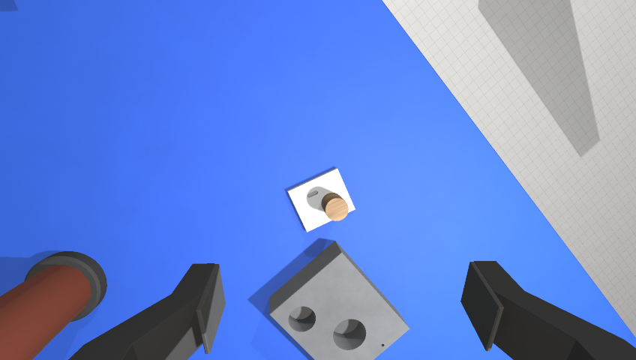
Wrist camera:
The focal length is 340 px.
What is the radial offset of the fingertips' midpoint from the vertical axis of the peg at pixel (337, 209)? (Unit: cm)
6.7
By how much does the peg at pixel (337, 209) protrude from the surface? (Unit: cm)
3.8
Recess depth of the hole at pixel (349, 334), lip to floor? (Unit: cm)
3.7
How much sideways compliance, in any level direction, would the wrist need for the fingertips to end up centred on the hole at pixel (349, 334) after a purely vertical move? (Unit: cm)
22.7
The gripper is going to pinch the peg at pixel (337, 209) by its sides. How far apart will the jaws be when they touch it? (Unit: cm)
3.0
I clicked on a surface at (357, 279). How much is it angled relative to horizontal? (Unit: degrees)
0
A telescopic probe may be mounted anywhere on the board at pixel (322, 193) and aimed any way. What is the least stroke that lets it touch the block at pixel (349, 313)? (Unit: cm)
3.2
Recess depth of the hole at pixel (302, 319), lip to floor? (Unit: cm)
3.0
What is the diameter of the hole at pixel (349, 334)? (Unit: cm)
4.6
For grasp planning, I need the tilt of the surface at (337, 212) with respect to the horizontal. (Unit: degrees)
0
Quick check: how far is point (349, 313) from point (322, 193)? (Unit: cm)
16.5
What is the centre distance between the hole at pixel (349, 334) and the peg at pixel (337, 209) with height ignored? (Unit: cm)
17.4
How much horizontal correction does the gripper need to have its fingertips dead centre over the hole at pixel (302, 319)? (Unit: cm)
18.9
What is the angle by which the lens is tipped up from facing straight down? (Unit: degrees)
11
